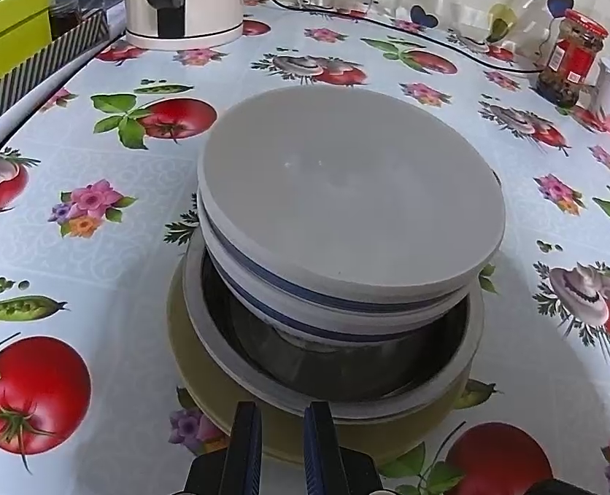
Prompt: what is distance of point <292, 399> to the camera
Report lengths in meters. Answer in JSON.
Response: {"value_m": 0.147}

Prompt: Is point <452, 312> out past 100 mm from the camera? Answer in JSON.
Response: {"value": true}

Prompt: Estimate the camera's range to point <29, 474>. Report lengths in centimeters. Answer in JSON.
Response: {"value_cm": 15.9}

